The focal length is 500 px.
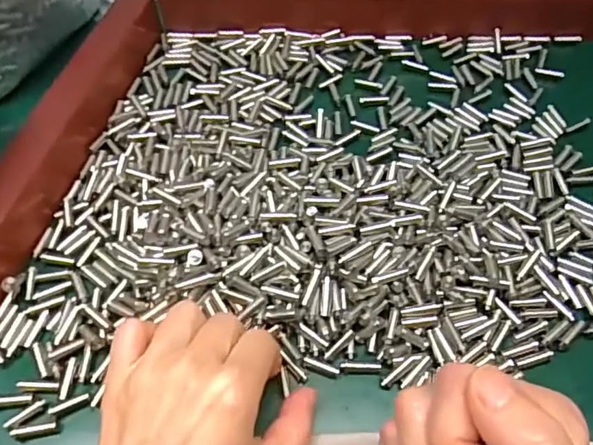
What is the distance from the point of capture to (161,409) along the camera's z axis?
0.194m

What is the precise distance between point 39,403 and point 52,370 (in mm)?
17

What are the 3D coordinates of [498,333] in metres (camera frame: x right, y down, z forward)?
(0.109, 0.060, 0.268)

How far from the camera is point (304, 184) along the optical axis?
0.315 metres

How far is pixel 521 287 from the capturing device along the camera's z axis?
0.278 metres

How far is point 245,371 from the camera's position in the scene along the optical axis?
202 mm

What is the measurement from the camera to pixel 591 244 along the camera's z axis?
0.963 ft

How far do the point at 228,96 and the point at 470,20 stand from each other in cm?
20.0

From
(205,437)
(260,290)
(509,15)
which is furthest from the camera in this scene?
(509,15)

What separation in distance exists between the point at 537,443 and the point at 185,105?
310 mm

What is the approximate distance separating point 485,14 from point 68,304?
357mm

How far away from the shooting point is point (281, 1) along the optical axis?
400 mm

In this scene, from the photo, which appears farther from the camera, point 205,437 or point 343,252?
point 343,252

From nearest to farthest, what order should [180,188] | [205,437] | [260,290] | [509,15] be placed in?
1. [205,437]
2. [260,290]
3. [180,188]
4. [509,15]

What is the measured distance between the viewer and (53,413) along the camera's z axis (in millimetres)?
254

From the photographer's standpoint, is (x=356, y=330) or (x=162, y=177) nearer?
(x=356, y=330)

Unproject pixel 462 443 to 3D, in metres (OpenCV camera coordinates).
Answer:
(0.051, 0.067, 0.152)

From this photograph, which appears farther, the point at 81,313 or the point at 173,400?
the point at 81,313

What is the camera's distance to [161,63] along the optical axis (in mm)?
394

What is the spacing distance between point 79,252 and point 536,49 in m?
0.361

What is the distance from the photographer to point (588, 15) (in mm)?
375

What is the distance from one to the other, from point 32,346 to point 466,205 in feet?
0.854

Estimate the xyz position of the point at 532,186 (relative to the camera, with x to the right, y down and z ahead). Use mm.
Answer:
(153, -23, 321)
